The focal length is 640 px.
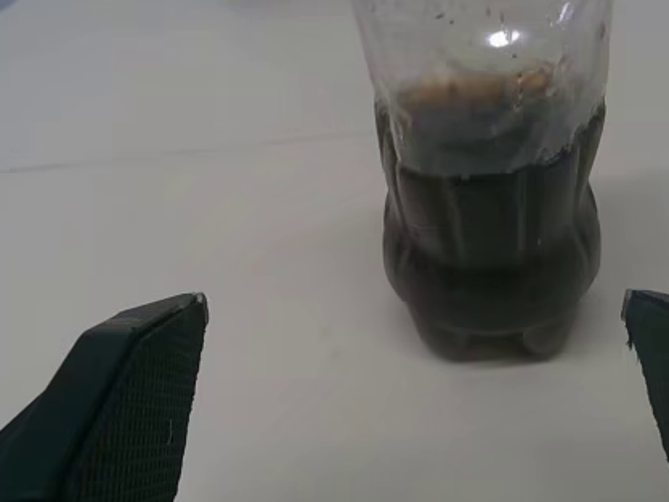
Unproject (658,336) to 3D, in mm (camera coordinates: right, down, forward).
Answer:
(47, 12, 90)

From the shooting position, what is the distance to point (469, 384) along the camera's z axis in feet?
0.56

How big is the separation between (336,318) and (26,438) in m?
0.14

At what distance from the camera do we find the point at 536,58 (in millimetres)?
123

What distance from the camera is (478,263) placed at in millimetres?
152

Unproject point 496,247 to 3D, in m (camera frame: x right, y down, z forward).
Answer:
(0.038, -0.001, 0.148)

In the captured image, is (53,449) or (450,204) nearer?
(53,449)

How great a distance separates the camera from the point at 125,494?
7.0 centimetres

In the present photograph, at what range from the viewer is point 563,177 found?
5.49 inches

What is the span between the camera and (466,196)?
13.9 cm

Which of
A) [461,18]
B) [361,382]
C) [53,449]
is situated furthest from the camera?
[361,382]

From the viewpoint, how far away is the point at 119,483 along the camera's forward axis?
0.07 m

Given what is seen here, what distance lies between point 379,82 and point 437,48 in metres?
0.02

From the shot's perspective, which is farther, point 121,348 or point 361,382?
point 361,382

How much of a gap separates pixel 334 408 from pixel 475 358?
0.04 metres

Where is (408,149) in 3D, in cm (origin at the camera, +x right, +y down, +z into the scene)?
(1.6, -2.3, 14.1)

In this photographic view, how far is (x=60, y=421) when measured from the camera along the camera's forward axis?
0.211 feet

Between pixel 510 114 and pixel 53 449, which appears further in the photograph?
pixel 510 114

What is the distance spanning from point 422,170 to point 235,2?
15.16 inches

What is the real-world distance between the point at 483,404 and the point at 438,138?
0.07m

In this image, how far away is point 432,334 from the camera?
18.0cm

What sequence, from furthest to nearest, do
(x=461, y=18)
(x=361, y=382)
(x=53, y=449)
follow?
(x=361, y=382) → (x=461, y=18) → (x=53, y=449)

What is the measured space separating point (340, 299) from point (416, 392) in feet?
0.15
